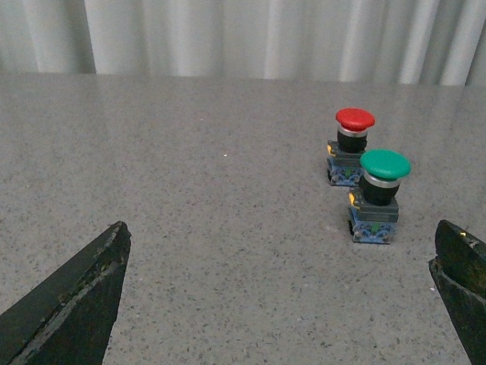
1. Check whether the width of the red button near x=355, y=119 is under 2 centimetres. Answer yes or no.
no
